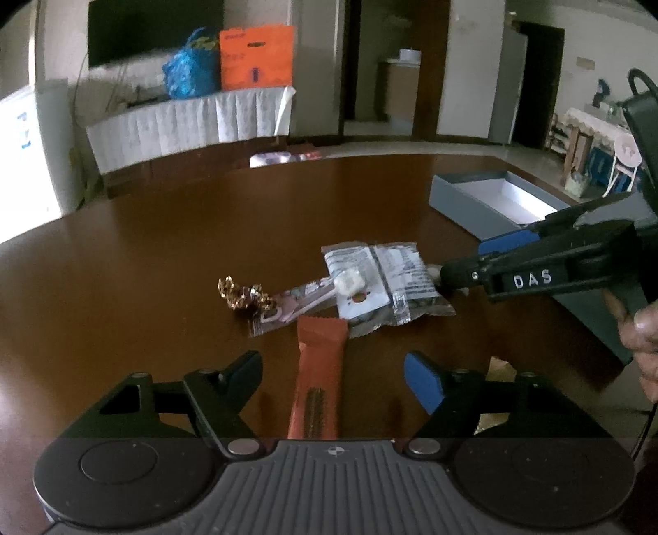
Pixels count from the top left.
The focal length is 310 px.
What's the distance to pixel (240, 35) from the camera position? Reply in plain English. The estimated depth of pixel (240, 35) from the camera is 1.27 m.
Is pixel (261, 88) less than 4 m away from where the picture was taken? (yes/no) Yes.
Looking at this photo, is pixel (175, 336) farther from the camera than pixel (135, 190)? (yes/no) No.
Tell me how far into the scene pixel (344, 29) sits, measured from the camera. Reply in plain English. The range from the camera to pixel (344, 29) is 1.78 m.
What's the depth to pixel (463, 207)? Reply in plain English. Pixel (463, 207) is at a depth of 0.33 m.
Depth to pixel (373, 144), please. Reply in plain English. The camera sees pixel (373, 144) at a depth of 2.52 m.
How distant is pixel (175, 336) from pixel (240, 35)? Reply in plain English. Measured in 3D, the distance from pixel (240, 35) to pixel (175, 336) is 1.81 m.
